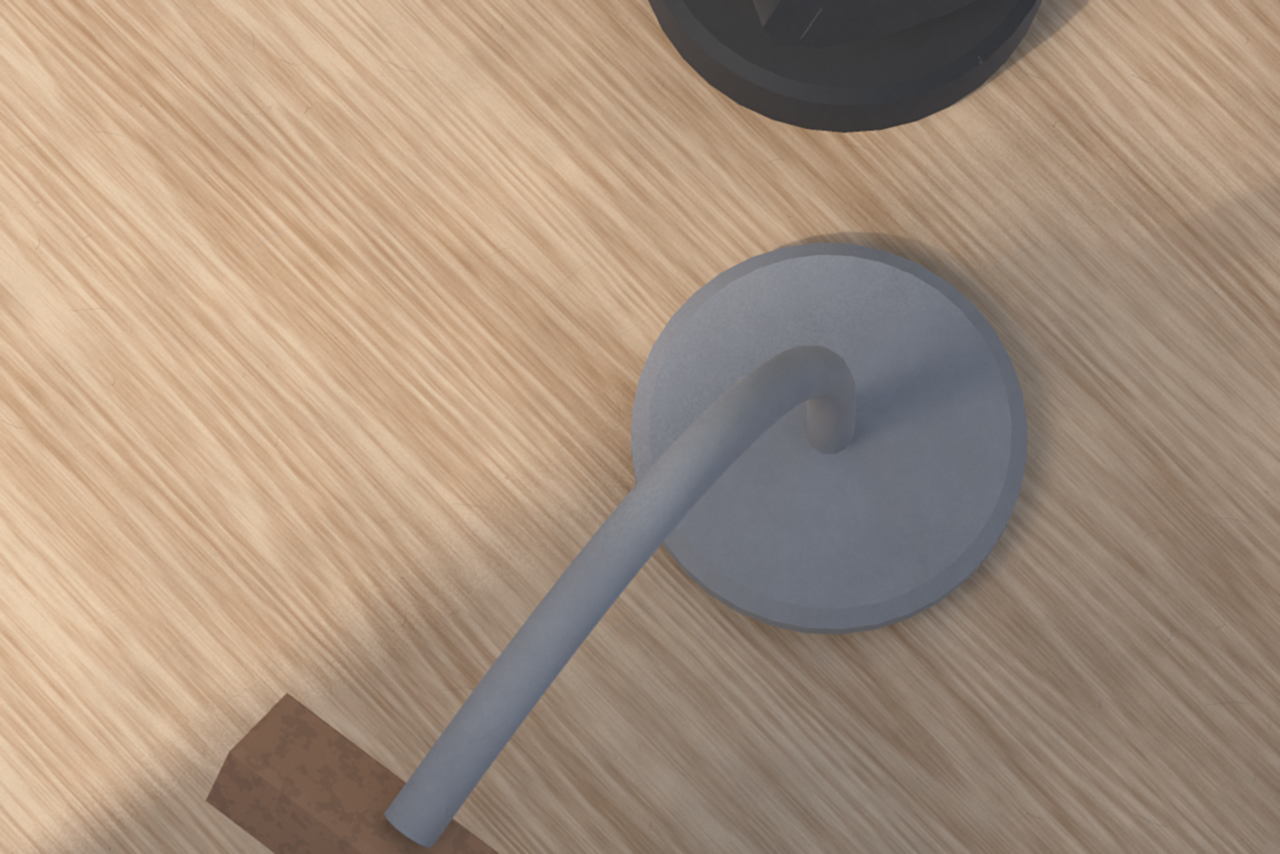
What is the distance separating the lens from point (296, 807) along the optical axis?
1188mm

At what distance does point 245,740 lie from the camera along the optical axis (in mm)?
1193

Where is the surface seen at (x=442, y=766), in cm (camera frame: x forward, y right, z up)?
(118.3, -4.7, -8.1)

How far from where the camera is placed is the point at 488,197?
1.458 meters

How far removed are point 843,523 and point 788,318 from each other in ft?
0.204

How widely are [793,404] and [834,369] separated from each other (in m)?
0.045

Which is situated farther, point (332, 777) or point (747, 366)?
point (747, 366)

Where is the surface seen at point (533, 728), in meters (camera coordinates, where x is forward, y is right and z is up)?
(1.422, -0.030, -0.086)

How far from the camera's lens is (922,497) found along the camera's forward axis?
1420mm

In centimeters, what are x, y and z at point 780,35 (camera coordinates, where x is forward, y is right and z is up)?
(136.7, 3.9, 10.7)

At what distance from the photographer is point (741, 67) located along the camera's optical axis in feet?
4.702

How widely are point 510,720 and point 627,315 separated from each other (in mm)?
287

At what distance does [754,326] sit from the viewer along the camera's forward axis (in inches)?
56.34

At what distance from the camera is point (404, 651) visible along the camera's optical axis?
1.427 metres

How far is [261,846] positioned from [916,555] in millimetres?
203

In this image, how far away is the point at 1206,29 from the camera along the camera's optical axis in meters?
1.471

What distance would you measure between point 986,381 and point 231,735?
23.8 centimetres

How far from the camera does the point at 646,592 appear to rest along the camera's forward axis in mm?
1431

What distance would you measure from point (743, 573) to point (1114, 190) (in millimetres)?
162

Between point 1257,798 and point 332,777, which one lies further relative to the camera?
point 1257,798
